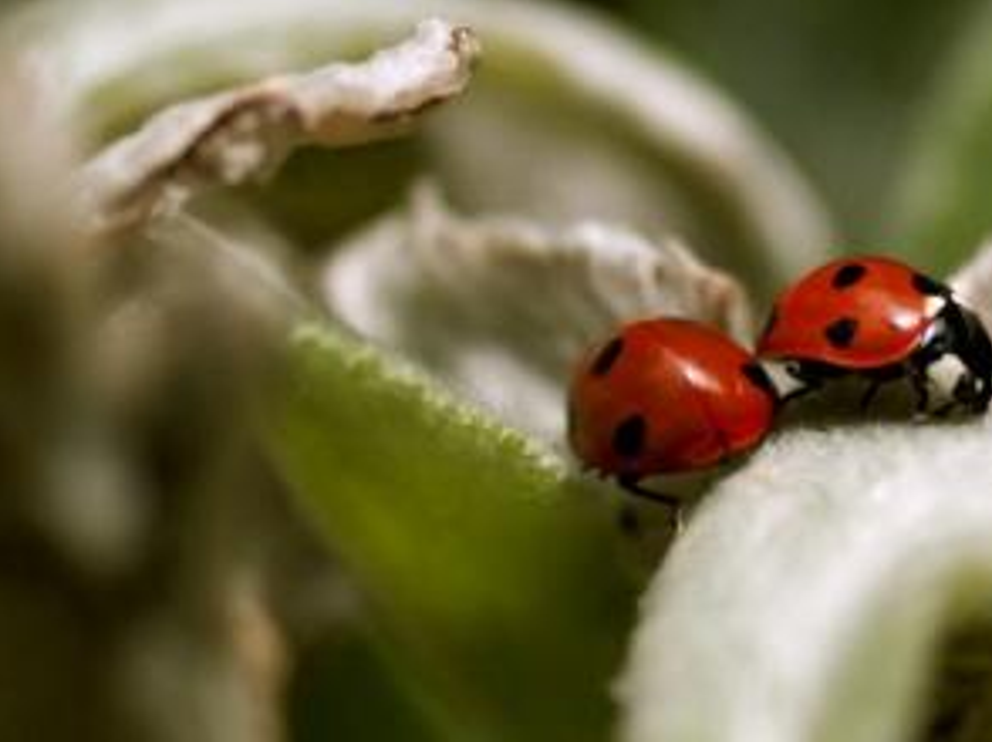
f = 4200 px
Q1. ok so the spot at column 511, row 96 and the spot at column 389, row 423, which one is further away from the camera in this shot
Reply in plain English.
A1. Of the spot at column 511, row 96 and the spot at column 389, row 423, the one with the larger depth is the spot at column 511, row 96.

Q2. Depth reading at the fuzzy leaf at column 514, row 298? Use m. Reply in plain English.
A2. From the viewpoint of this photo, the fuzzy leaf at column 514, row 298 is 0.114 metres away.

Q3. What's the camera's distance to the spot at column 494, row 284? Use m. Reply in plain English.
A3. From the viewpoint of this photo, the spot at column 494, row 284 is 0.115 metres away.

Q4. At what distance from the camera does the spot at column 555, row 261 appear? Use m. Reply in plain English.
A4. From the lens, the spot at column 555, row 261 is about 0.112 metres away.

